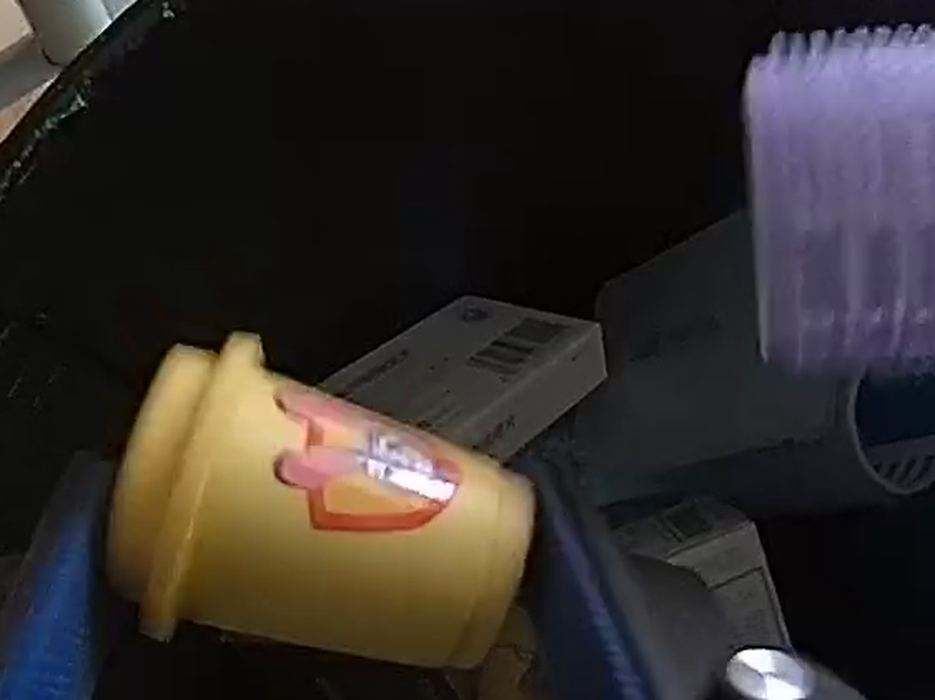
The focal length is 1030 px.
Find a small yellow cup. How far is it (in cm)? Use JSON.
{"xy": [275, 509], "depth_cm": 9.9}
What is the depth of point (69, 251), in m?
0.170
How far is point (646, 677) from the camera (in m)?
0.077
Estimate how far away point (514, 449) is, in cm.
24.5
